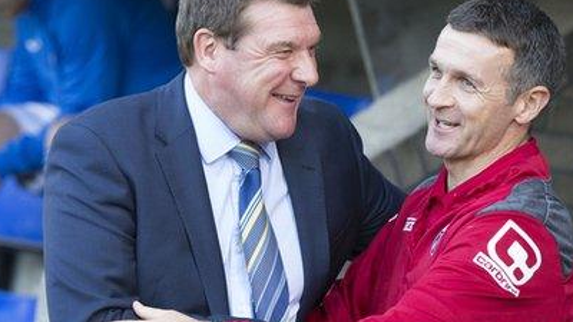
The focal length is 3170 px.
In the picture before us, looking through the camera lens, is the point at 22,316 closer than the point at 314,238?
No

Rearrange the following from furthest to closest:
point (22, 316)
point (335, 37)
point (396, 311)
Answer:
1. point (335, 37)
2. point (22, 316)
3. point (396, 311)

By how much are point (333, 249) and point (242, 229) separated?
1.51 feet

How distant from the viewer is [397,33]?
1104 cm

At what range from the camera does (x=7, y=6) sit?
1285cm

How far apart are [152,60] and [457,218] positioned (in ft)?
21.8

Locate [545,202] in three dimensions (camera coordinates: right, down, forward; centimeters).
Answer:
(46, 7, 558)

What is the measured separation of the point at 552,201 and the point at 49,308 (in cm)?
91

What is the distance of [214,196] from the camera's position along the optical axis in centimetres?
581

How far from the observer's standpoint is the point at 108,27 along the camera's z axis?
40.1 ft

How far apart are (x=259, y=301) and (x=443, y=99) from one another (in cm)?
50

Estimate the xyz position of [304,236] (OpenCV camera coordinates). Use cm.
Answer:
(3, 14, 599)

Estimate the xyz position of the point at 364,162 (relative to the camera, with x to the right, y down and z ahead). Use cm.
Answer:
(16, 0, 666)

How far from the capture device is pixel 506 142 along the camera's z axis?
5.88m

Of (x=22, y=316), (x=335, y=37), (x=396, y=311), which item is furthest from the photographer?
(x=335, y=37)

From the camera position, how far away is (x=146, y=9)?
12.4 metres

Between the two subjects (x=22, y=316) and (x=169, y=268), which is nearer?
(x=169, y=268)

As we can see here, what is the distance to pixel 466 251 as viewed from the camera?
5390 millimetres

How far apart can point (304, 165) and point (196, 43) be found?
0.44 m

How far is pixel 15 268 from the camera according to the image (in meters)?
14.0

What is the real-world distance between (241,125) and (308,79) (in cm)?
15

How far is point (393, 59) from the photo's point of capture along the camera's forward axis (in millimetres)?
11126
